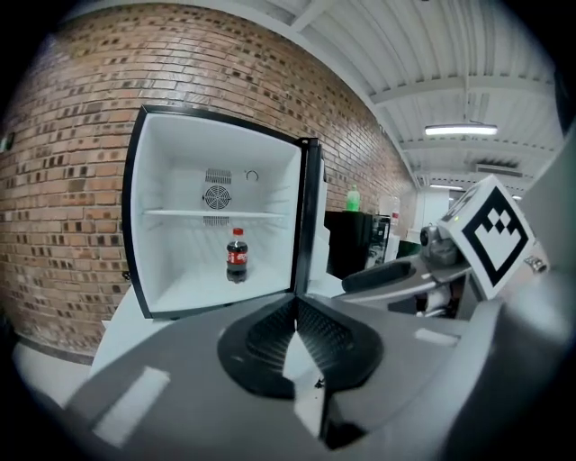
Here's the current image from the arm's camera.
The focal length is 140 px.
The fridge @ (170,181) has a depth from the camera of 13.1 inches.
The cola bottle @ (237,257) has a depth from the camera of 13.9 inches.
The surface at (263,249) has a depth from the camera of 20.9 inches.
The surface at (286,115) has a depth from the camera of 27.8 inches.
The surface at (406,157) has a depth from the camera of 103.3 inches.
